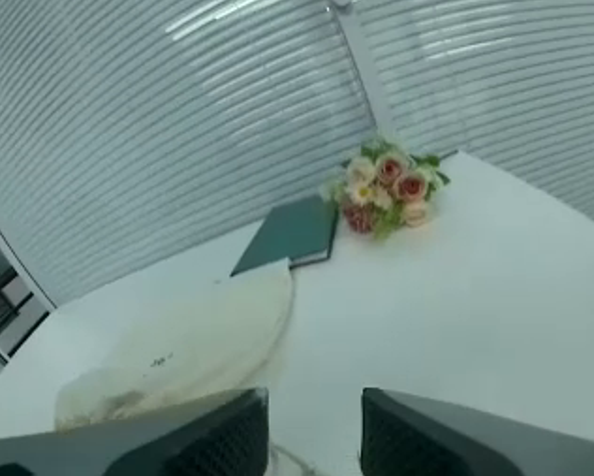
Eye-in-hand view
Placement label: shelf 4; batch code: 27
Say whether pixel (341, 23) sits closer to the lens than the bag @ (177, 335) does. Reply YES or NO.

NO.

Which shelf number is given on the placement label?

The placement label gives shelf 4.

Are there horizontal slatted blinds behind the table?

Yes, horizontal slatted blinds are visible behind the table.

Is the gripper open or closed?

The gripper is open.

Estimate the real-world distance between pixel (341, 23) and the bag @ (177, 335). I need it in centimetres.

roughly 55.4 cm

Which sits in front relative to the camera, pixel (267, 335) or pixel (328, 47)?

Pixel (267, 335) sits closer.

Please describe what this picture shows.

The picture shows a white table bearing a pale cloth bag, a dark green book and a bouquet of pink and cream flowers, with slatted blinds behind it and two dark gripper fingers in the foreground.

